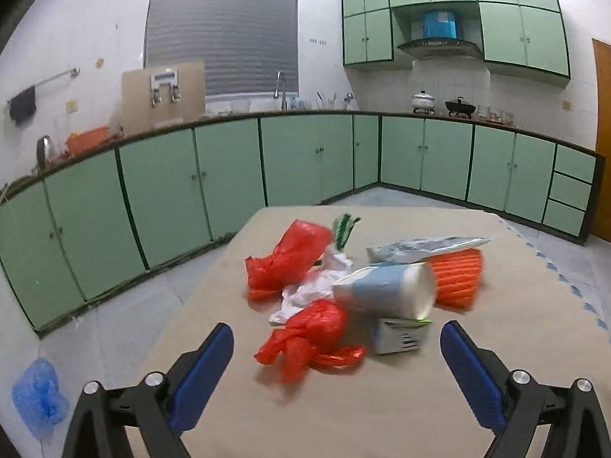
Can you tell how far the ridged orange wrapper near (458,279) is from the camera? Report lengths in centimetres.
The camera is 25.9 centimetres from the ridged orange wrapper near (458,279).
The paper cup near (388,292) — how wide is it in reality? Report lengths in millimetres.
About 46 millimetres.
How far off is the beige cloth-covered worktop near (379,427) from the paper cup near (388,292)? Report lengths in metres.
Just about 0.107 metres.
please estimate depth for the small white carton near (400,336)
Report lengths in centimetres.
Looks like 21.3 centimetres.
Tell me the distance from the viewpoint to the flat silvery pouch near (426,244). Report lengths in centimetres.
Maybe 29.9 centimetres.
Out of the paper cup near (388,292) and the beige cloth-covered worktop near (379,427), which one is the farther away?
The paper cup is more distant.
